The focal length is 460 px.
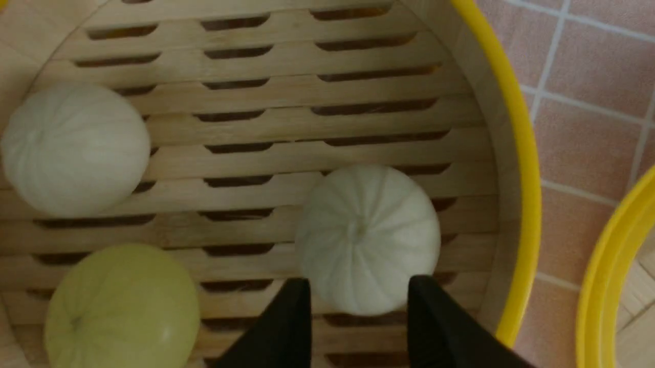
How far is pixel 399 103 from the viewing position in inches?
7.70

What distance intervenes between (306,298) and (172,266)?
90mm

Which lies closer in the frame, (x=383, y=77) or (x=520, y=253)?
(x=520, y=253)

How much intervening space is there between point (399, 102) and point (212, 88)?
0.272ft

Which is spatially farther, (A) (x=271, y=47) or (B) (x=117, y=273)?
(A) (x=271, y=47)

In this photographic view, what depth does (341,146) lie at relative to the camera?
19.4 centimetres

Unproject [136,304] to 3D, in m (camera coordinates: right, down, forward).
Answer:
(-0.069, 0.038, 0.160)

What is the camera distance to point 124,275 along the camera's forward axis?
16.4cm

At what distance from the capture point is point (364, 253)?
0.153 m

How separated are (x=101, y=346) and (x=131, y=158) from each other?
68 millimetres

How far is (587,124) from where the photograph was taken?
210mm

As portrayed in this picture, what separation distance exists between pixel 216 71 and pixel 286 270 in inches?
3.67

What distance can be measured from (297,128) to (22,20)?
11.4 cm

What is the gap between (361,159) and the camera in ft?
0.626

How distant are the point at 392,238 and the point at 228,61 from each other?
0.112m

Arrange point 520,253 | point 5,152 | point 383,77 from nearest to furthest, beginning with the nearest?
1. point 520,253
2. point 5,152
3. point 383,77

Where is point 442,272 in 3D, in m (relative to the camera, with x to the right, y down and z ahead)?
(0.040, 0.030, 0.175)

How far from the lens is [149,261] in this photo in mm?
172

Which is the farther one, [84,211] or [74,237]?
[74,237]

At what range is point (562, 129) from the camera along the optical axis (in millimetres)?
212

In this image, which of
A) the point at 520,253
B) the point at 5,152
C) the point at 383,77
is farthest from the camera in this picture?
the point at 383,77

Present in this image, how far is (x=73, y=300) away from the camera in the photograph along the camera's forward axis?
160mm

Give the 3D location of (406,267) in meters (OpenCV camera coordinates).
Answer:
(0.022, 0.025, 0.152)
